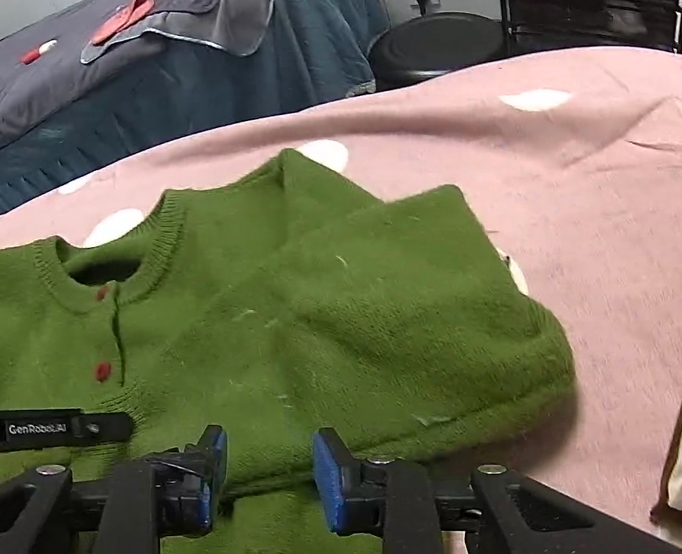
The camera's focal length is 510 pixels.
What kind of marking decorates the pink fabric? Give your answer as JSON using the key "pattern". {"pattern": "white spots"}
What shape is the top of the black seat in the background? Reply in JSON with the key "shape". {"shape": "round"}
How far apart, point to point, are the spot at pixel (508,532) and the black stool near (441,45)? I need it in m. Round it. 1.03
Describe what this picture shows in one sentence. A green knitted garment with a sleeve folded across it lies on a pink cloth, with the two blue-tipped jaws of a gripper in the foreground.
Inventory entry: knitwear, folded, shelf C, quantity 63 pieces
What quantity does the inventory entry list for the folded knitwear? 63 pieces
